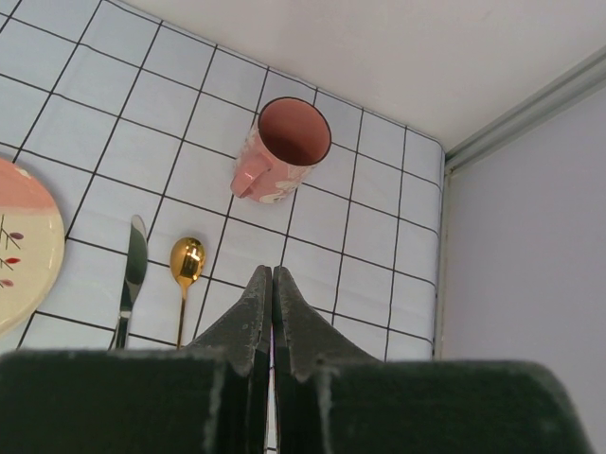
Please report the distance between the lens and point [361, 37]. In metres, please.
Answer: It's 0.55 metres away.
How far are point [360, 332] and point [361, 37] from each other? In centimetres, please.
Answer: Roughly 39 centimetres.
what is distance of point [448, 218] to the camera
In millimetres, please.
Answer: 672 millimetres.
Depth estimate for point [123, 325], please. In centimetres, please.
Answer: The camera is 42 centimetres from point [123, 325].
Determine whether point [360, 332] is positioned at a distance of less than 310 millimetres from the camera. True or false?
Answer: False.
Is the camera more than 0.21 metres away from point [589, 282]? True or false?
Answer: True.
